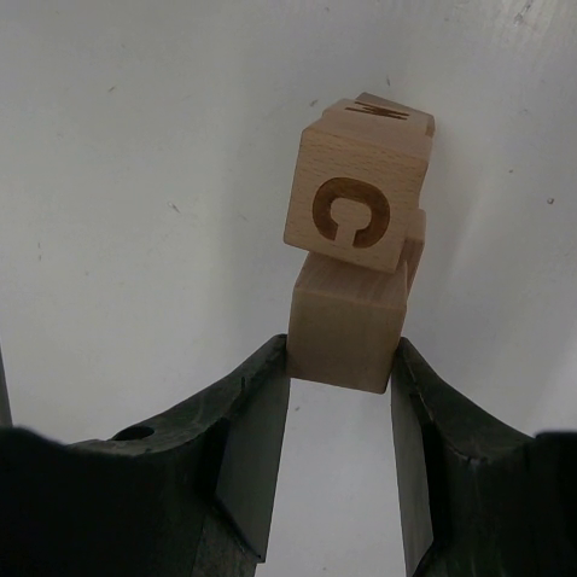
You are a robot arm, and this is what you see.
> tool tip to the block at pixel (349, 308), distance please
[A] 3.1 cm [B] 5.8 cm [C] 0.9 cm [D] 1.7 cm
[A]
